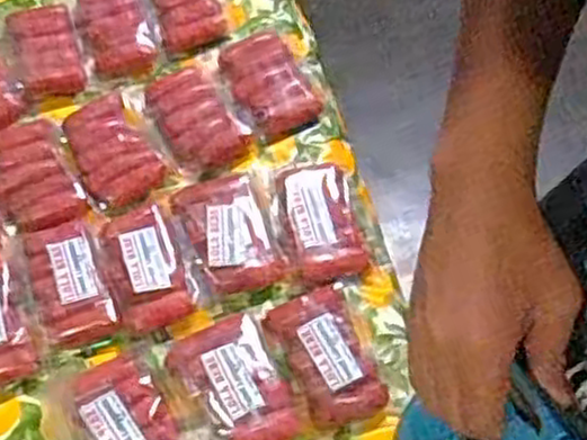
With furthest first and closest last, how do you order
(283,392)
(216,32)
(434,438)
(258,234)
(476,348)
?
(216,32) > (258,234) > (283,392) > (434,438) > (476,348)

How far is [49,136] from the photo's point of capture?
2.950 ft

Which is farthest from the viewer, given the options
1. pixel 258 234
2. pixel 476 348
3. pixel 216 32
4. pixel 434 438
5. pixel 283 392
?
pixel 216 32

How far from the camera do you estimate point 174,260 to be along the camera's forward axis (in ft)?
2.693

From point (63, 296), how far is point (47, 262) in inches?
1.66

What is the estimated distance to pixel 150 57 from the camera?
0.967 m

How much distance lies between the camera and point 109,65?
95.7 centimetres

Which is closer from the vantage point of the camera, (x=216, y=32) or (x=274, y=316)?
(x=274, y=316)

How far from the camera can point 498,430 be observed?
46.2 centimetres

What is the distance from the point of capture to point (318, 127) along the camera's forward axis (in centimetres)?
93.1

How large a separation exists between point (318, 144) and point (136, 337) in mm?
287

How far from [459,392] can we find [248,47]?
58.4cm

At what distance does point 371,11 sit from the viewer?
5.939 feet

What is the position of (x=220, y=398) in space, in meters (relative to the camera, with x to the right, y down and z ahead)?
(-0.066, 0.161, 0.749)

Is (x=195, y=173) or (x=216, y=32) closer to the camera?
(x=195, y=173)

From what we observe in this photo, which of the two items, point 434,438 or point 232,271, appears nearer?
point 434,438

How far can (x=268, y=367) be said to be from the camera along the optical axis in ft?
2.534

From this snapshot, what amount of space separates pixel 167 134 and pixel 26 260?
20.2cm

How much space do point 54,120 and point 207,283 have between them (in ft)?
0.881

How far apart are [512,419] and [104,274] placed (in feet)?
1.549

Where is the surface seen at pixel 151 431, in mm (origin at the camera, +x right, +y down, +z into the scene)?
(-127, 190, 742)

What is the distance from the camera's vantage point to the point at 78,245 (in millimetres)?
835

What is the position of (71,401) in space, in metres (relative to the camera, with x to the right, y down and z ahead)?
(-0.203, 0.166, 0.755)
